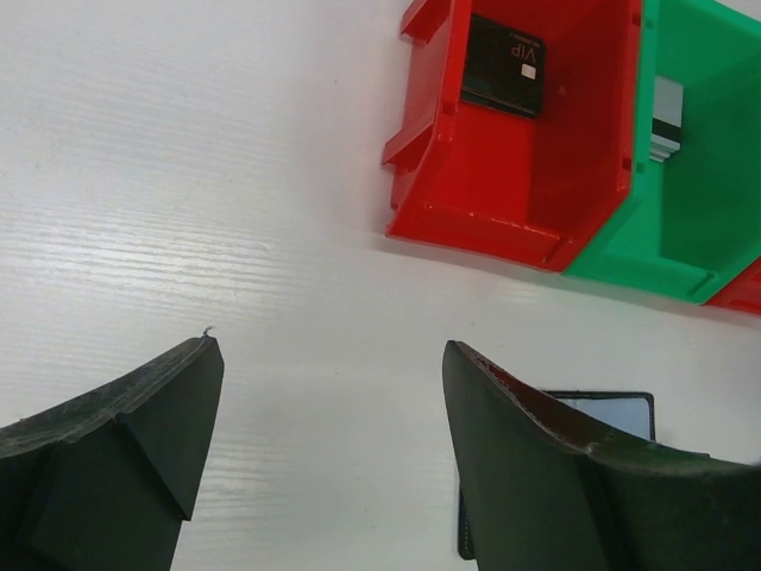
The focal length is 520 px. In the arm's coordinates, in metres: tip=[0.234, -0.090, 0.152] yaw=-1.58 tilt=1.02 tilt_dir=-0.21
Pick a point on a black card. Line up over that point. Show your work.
Black card: pixel (504, 58)
Where the gripper would land: (259, 346)
Gap right in the picture ≈ 0.158 m
Gap up in the picture ≈ 0.192 m
Picture right, in the arm's axes = (cos(yaw), sin(yaw)) = (cos(-1.58), sin(-1.58)) = (-0.009, -1.000)
Picture up, in the arm's axes = (-sin(yaw), cos(yaw)) = (1.000, -0.009)
Move = gap right × picture right + gap up × picture up = 0.158 × (-0.009, -1.000) + 0.192 × (1.000, -0.009) = (0.191, -0.160) m
Target = tip + move = (0.234, -0.090) + (0.191, -0.160) = (0.425, -0.250) m
Length of the move = √(0.191² + (-0.160)²) = 0.249 m
Lined up before moving (within 0.02 m)? 0.249 ≥ 0.02, so no
